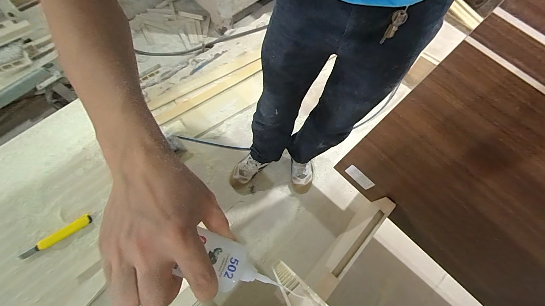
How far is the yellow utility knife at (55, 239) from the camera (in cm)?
69.5
